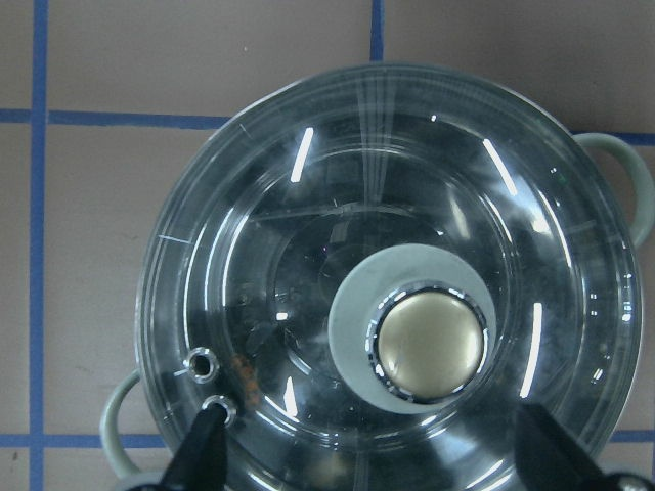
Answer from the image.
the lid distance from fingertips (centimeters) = 5.7
